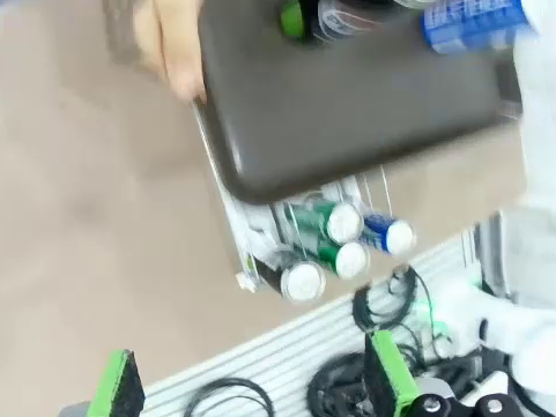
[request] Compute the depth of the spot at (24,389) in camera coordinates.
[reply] 0.504 m.
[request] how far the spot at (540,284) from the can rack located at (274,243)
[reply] 2.015 m.
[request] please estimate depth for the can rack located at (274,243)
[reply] 0.568 m.
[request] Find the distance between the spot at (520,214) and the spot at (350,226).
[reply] 1.869 m.
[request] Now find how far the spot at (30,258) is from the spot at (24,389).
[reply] 0.209 m.
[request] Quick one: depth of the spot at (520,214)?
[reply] 1.956 m.
